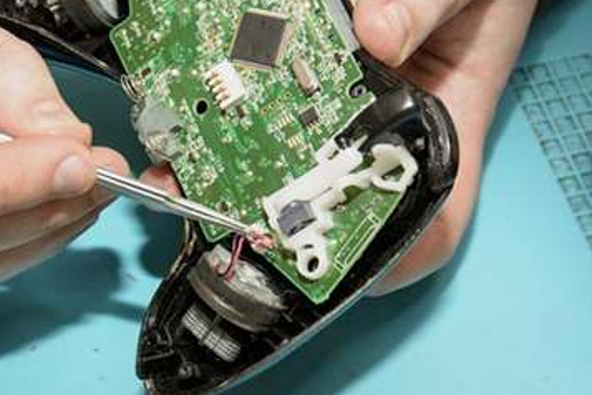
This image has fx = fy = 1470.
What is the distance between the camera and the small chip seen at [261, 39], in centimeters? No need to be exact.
Maybe 35 cm.
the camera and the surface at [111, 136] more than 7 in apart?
yep
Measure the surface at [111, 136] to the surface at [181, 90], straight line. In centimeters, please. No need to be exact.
Straight line: 6 cm.
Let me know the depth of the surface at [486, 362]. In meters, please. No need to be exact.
I'd say 0.39 m.
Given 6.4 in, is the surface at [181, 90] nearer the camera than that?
nope
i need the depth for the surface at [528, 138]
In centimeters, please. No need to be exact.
The camera is 43 cm from the surface at [528, 138].
